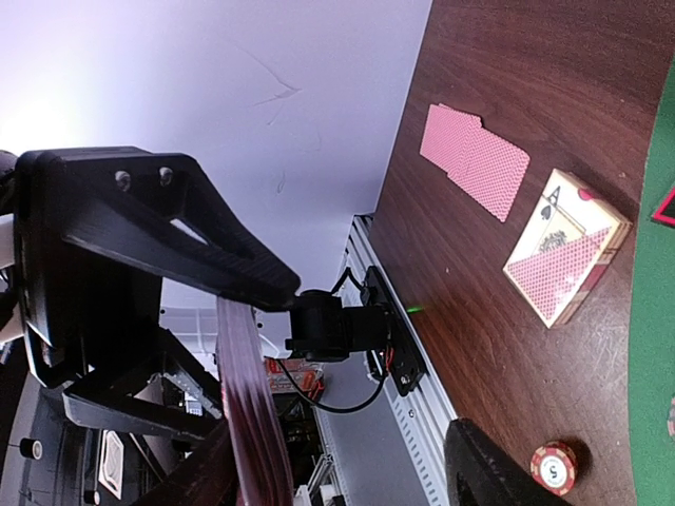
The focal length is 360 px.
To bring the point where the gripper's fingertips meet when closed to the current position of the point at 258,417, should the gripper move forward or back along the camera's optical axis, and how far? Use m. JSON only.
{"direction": "back", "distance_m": 0.019}

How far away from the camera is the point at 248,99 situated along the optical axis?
463mm

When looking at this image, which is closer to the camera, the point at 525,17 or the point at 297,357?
the point at 525,17

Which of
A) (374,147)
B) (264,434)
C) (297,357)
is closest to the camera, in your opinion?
(264,434)

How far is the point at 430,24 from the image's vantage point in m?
0.382

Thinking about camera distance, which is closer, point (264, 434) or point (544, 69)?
point (264, 434)

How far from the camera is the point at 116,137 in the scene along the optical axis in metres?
0.442

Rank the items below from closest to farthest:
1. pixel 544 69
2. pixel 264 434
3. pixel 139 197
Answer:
pixel 264 434 < pixel 139 197 < pixel 544 69

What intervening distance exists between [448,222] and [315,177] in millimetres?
270

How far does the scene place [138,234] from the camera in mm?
85

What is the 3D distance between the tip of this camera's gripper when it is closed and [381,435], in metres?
0.482

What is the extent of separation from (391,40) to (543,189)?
0.326 metres

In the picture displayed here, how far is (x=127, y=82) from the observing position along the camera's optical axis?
0.398 metres

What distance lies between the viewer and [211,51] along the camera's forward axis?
40.6 centimetres

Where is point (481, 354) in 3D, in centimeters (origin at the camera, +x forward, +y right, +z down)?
(31.3, 13.2, 9.9)

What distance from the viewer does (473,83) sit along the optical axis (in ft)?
1.044

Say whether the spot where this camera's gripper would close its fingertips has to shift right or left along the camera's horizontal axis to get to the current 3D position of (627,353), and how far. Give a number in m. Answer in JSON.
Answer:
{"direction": "right", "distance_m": 0.178}

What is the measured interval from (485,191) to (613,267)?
0.147 metres

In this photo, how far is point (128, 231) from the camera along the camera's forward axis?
3.31 inches

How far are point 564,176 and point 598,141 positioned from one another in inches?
1.45

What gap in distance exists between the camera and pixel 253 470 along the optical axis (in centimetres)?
6.8

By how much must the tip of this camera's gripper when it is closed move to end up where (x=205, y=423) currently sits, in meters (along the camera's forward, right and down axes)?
(0.026, -0.054, 0.011)

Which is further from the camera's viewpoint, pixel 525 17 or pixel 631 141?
pixel 525 17

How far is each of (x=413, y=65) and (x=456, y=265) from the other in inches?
12.04

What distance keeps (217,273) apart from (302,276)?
0.618 meters

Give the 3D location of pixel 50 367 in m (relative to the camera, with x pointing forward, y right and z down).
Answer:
(0.113, -0.126, 0.050)

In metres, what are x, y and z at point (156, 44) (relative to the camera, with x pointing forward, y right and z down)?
(0.378, -0.248, -0.274)
